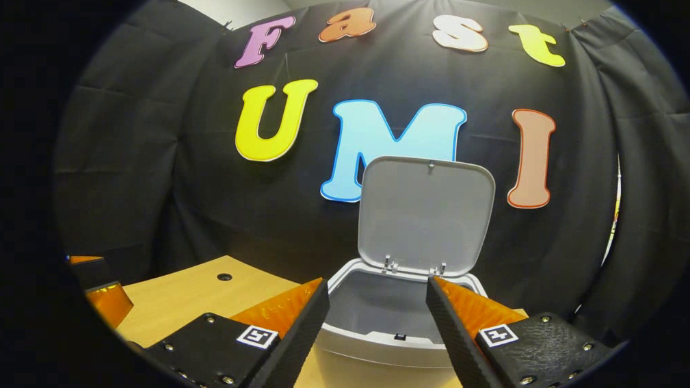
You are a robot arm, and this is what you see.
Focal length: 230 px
**Camera distance of the garbage bin at pixel (382, 352)?
A: 9.2 centimeters
B: 16.7 centimeters**
B

**how far away is the spot at pixel (463, 230) from the camera in this shot
A: 12.6 centimeters
B: 18.2 centimeters
C: 8.8 centimeters
D: 26.1 centimeters**
D

**From where the camera sits, does the spot at pixel (272, 69) lie nearer than the spot at pixel (534, 279)?
A: Yes
B: No**
B

**Can you tell how far the spot at pixel (503, 167) is from the camera?
A: 42.0 centimeters
B: 85.0 centimeters**
A

**What's the distance from my viewpoint to the spot at pixel (482, 55)?
A: 41.8 centimeters
B: 75.5 centimeters
C: 23.1 centimeters**
A

**Checking: how far is the garbage bin at pixel (382, 352) from the spot at pixel (463, 230)?
A: 10.9 centimeters
B: 20.6 centimeters**
B

**Of the spot at pixel (428, 148) and the spot at pixel (327, 30), which sits deeper in the scene?
A: the spot at pixel (327, 30)
B: the spot at pixel (428, 148)**
A

